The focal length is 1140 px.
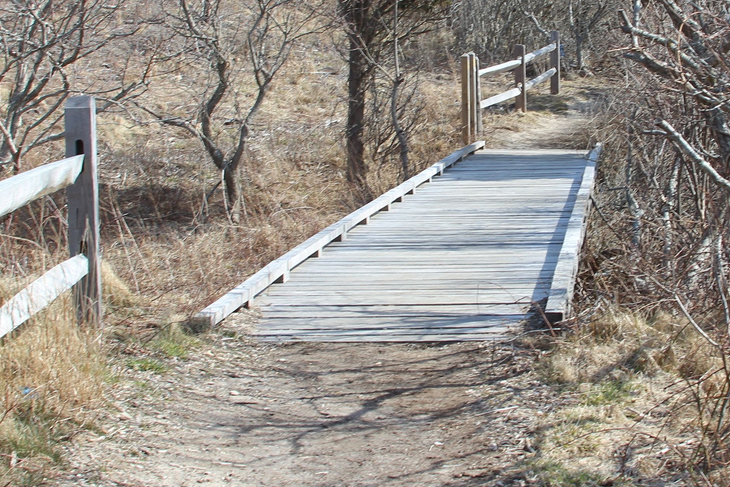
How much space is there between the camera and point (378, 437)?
4692 mm

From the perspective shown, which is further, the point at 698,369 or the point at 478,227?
the point at 478,227

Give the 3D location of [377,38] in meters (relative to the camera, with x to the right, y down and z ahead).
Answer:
(0.16, -2.79, 15.51)

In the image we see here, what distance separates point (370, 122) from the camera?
52.2ft

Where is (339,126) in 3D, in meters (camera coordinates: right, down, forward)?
(-0.40, -1.87, 18.38)

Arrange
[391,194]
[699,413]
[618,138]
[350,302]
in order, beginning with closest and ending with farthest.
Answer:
[699,413]
[350,302]
[391,194]
[618,138]

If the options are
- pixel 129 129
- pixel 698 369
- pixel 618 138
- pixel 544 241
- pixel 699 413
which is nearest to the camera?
pixel 699 413

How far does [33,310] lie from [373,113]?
1153 cm

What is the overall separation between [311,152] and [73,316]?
12115 millimetres

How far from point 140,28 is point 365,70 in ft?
11.4

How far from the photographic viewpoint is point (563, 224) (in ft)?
29.8

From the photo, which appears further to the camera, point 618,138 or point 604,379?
point 618,138

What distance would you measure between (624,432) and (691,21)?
1.83 m

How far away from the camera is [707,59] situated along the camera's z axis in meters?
6.28

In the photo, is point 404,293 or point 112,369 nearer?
point 112,369

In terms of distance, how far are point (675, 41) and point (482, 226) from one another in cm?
418

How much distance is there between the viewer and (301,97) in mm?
21276

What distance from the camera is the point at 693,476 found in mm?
3762

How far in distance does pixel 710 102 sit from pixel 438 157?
1224 cm

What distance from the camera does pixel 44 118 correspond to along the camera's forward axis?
9981 mm

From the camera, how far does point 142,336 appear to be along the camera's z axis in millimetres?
5935

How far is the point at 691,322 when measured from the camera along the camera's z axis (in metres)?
3.76

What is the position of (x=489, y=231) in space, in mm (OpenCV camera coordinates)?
(970, -91, 8871)
